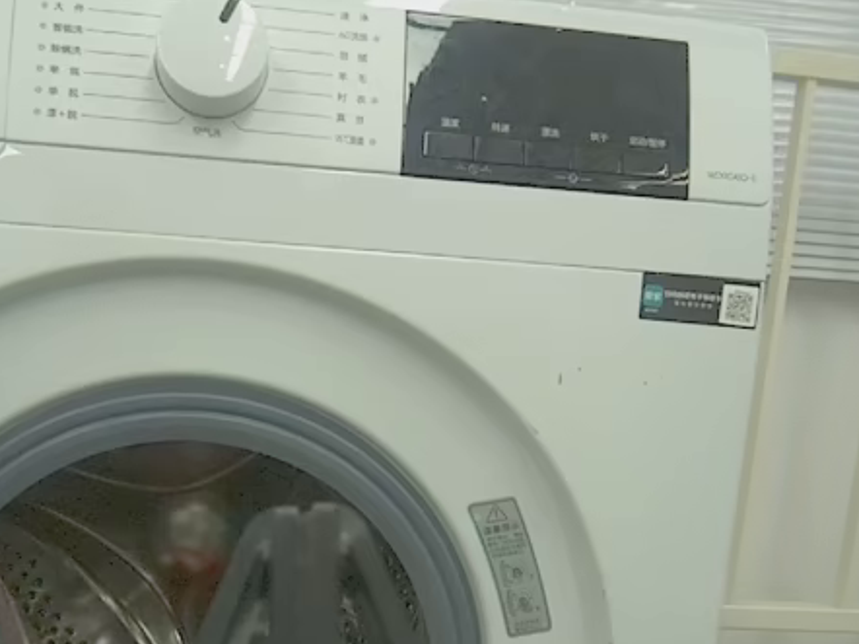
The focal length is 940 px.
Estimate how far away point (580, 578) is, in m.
0.492
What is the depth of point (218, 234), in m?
0.445
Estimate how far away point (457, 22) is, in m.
0.459
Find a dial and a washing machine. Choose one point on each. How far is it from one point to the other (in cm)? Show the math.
Dial: pixel (210, 39), depth ≈ 43.4 cm
Washing machine: pixel (296, 240), depth ≈ 45.0 cm
Offset across the image ≈ 9.9 cm
Depth offset = 45.0 − 43.4 = 1.6 cm
Total distance = √(offset across the image² + depth offset²) = √(9.9² + 1.6²) = 10.0 cm
